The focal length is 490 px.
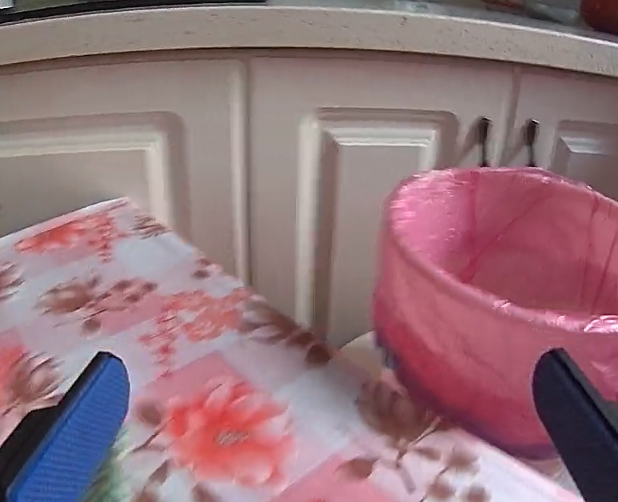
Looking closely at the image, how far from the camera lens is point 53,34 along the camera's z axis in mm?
389

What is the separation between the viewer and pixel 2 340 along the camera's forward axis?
1.008 ft

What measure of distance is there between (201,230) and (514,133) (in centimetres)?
37.7

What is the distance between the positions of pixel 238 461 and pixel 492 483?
13.7 centimetres

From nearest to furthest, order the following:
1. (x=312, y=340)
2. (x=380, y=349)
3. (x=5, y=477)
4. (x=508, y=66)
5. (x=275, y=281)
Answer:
(x=5, y=477), (x=312, y=340), (x=380, y=349), (x=508, y=66), (x=275, y=281)

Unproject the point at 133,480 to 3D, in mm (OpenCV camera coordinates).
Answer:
(-93, 122, 228)

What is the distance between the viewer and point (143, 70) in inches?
17.40

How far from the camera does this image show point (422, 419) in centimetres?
27.5

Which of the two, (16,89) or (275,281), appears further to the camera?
(275,281)

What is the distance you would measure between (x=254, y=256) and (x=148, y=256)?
0.18 meters

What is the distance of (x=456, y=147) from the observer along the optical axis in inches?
20.85

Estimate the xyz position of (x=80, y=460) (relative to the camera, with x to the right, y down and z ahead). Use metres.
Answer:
(-0.047, 0.044, 0.087)

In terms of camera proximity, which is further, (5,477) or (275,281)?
(275,281)

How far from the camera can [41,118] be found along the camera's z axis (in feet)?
1.50

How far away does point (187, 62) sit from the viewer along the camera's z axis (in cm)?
44.3

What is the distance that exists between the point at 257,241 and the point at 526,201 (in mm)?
298

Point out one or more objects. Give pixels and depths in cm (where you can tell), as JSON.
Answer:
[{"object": "pink bag", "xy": [526, 309]}, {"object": "flowered table", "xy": [302, 501], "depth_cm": 22.7}, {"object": "red pot", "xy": [612, 7], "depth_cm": 72.5}]

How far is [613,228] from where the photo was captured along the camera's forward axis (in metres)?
0.38
